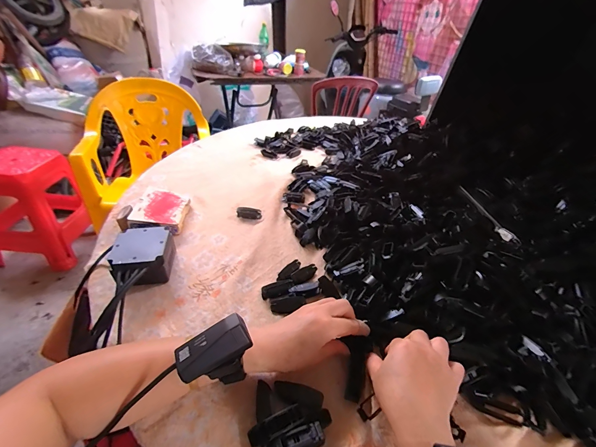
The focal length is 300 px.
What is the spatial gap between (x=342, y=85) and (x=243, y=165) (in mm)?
1083

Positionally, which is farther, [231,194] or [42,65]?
[42,65]

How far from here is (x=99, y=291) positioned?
43.3 cm

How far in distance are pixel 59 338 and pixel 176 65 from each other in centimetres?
201.2

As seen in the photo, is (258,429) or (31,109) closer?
(258,429)

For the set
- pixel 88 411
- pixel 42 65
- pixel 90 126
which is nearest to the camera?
pixel 88 411

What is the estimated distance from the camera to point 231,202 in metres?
0.644

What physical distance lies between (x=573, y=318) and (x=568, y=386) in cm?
8.7

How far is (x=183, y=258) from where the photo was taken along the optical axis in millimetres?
496

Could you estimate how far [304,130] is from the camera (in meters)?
0.987

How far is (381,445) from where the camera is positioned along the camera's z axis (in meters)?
0.307

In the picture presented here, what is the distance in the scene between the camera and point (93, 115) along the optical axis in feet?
4.494

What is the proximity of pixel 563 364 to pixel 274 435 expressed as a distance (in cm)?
33.5

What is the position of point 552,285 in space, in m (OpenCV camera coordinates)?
(0.344, 0.084, 0.406)

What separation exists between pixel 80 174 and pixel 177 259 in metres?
1.024

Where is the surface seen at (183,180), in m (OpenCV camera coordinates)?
(-0.269, -0.101, 0.702)

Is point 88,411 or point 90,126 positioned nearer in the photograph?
point 88,411

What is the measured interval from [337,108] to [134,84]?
1069mm

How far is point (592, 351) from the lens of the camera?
35.0cm

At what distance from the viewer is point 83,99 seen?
6.323 feet

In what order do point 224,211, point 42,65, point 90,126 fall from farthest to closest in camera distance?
point 42,65 → point 90,126 → point 224,211

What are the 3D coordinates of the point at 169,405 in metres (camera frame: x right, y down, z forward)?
(-0.138, 0.196, 0.322)

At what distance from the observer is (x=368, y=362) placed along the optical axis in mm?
341
